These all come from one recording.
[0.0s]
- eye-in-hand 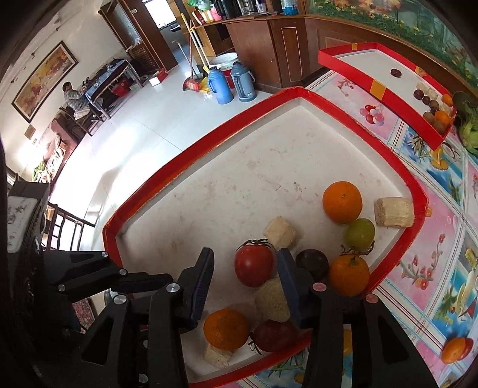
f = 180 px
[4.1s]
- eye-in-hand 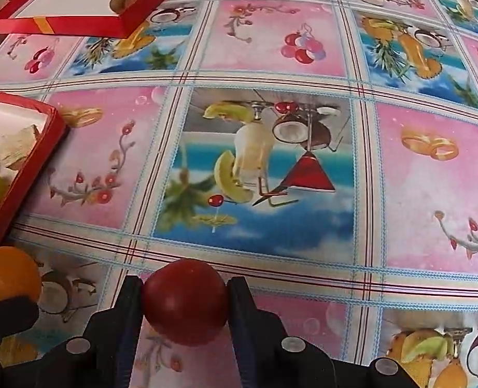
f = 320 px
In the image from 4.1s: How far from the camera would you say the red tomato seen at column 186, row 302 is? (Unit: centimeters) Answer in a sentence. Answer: The red tomato seen at column 186, row 302 lies at roughly 10.1 cm from the camera.
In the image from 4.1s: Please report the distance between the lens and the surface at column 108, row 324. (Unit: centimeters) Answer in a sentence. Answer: The surface at column 108, row 324 has a depth from the camera of 8.2 cm.
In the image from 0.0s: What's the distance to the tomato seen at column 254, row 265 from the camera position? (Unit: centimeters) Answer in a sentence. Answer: Looking through the camera, the tomato seen at column 254, row 265 is about 13.0 cm away.
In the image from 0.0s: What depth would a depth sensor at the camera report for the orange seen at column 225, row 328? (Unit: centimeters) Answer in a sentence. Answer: The orange seen at column 225, row 328 has a depth from the camera of 11.3 cm.
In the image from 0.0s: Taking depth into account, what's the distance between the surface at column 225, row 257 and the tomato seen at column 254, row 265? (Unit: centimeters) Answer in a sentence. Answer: The segment joining the surface at column 225, row 257 and the tomato seen at column 254, row 265 has a length of 4.0 cm.
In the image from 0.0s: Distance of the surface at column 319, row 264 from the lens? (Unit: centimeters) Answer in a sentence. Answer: The range from the camera to the surface at column 319, row 264 is 12.3 cm.
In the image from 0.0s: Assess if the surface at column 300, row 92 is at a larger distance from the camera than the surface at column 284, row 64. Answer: No.
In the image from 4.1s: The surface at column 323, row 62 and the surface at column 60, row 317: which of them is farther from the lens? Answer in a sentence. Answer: Looking at the surface at column 323, row 62 and the surface at column 60, row 317, the one further back is the surface at column 323, row 62.
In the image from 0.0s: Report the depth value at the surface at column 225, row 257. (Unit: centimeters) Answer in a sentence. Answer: Seen from the camera, the surface at column 225, row 257 lies at a depth of 16.1 cm.
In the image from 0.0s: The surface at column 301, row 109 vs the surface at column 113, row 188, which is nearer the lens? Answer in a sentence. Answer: In the depth comparison of the surface at column 301, row 109 and the surface at column 113, row 188, the closer one is the surface at column 301, row 109.
